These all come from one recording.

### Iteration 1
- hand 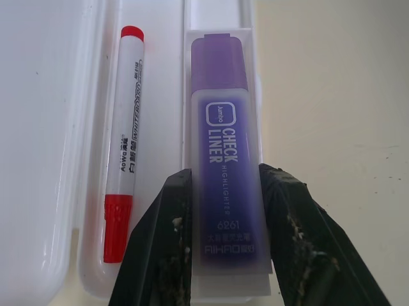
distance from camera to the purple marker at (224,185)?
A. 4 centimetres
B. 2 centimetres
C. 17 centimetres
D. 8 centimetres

D

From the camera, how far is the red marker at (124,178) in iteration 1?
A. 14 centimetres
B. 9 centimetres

A


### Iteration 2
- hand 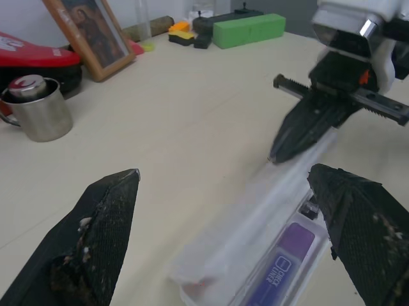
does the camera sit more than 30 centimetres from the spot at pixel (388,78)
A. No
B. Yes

A

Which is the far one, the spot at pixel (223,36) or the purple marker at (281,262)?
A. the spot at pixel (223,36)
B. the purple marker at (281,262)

A

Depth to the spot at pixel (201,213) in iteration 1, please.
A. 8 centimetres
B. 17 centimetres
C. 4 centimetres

A

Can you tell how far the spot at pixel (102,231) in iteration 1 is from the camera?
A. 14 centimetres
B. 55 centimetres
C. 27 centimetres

A

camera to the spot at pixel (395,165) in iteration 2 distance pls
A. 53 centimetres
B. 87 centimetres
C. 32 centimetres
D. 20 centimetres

C

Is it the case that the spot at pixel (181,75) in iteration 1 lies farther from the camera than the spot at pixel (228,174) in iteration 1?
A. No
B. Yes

B

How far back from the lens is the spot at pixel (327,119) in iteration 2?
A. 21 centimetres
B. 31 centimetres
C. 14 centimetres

A

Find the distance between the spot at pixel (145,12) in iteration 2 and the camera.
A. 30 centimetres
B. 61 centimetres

B

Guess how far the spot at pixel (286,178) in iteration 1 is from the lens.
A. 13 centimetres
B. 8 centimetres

B

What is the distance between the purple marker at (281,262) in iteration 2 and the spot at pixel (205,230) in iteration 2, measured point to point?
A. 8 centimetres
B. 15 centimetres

A

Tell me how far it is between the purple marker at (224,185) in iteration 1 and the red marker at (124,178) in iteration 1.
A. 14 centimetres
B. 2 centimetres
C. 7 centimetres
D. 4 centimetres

C

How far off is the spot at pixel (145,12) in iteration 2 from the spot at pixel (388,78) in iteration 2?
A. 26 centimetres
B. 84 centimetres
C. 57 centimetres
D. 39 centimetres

C

